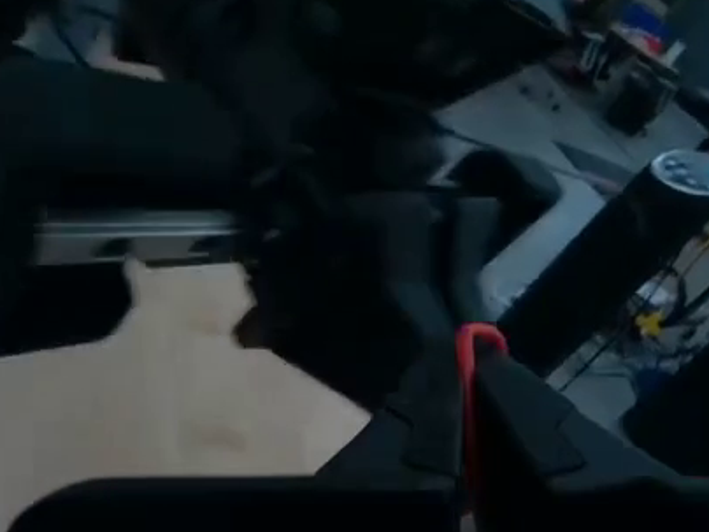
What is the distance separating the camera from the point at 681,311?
247.9 cm

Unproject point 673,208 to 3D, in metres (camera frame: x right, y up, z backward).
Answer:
(0.473, 0.086, -0.803)

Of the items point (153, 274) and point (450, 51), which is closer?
point (450, 51)

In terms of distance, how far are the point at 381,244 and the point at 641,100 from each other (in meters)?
5.87

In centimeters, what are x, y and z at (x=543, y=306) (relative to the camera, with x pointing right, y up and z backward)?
(34.6, -7.4, -101.4)

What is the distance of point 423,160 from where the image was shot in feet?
0.53

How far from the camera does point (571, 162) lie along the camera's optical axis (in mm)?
4190

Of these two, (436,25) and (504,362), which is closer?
(504,362)

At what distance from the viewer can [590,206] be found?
3.73 m

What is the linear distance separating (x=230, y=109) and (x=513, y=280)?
2531 mm

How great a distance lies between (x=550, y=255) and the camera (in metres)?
2.93

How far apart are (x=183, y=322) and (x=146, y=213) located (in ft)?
1.16

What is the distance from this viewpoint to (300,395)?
1.481 feet

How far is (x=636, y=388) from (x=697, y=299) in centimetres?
63.3

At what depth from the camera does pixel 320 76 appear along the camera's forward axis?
15.1 cm

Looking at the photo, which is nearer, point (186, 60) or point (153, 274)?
point (186, 60)

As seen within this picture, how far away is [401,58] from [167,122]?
0.214 feet

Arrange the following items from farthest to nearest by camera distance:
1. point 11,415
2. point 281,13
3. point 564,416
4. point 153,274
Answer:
point 153,274 > point 11,415 > point 281,13 > point 564,416

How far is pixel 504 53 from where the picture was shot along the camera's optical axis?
14.6 centimetres

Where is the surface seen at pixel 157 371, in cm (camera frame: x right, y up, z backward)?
(-13.6, -7.3, -41.0)

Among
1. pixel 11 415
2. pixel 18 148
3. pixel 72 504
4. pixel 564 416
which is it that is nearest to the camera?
pixel 72 504

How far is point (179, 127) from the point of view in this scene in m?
0.11

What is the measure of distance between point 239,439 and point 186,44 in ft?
0.98
